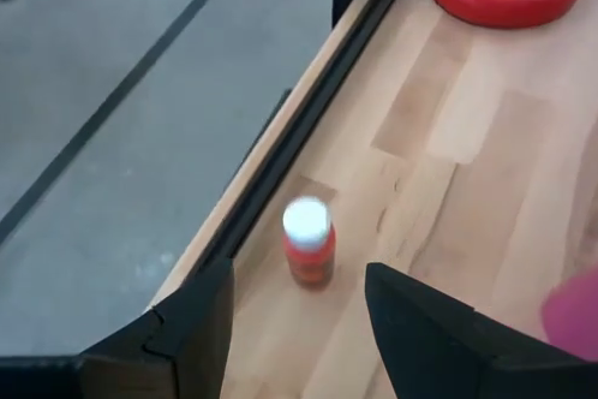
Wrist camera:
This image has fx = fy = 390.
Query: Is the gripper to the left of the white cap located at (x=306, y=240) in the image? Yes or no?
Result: yes
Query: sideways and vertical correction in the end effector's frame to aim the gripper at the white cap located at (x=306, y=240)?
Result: Go 0.013 m right and 0.035 m down.
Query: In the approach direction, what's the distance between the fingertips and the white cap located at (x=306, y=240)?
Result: It's 0.101 m.
